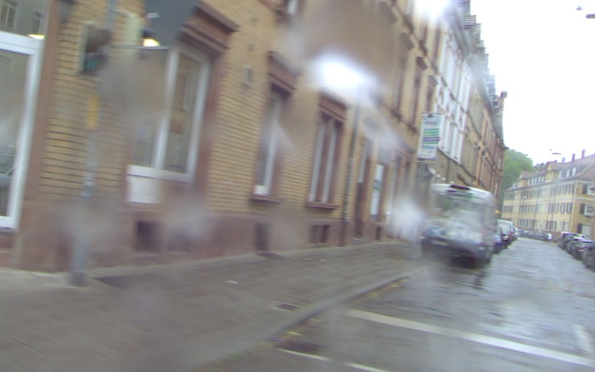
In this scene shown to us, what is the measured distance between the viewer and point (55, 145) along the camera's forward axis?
697 cm

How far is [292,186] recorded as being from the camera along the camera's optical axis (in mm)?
14030

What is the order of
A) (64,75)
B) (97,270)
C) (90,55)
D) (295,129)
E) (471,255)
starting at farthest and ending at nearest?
1. (471,255)
2. (295,129)
3. (97,270)
4. (64,75)
5. (90,55)

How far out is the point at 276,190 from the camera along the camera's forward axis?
1323 cm

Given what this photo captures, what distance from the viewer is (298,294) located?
9.11 meters

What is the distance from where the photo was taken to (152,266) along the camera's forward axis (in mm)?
8832

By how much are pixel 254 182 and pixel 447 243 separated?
375 inches

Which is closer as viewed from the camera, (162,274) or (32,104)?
(32,104)

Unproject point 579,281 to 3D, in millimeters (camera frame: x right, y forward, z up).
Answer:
(9508, 21463, -3117)

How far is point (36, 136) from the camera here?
687 centimetres

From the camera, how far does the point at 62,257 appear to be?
6.97 metres

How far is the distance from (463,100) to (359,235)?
883 inches

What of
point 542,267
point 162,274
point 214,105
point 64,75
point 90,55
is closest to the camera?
point 90,55

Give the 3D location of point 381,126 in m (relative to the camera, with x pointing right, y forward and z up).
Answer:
(2.86, 21.24, 2.00)

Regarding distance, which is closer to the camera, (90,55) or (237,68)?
(90,55)

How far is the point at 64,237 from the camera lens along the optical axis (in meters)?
7.01

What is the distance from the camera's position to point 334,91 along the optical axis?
52.8ft

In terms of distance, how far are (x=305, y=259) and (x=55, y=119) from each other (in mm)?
7390

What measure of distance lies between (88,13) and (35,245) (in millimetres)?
2763

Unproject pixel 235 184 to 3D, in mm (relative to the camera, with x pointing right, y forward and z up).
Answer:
(-1197, 11281, 18)

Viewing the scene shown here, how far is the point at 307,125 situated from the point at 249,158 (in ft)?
10.1

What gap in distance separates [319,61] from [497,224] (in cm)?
1118

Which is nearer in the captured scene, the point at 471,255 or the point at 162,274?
the point at 162,274
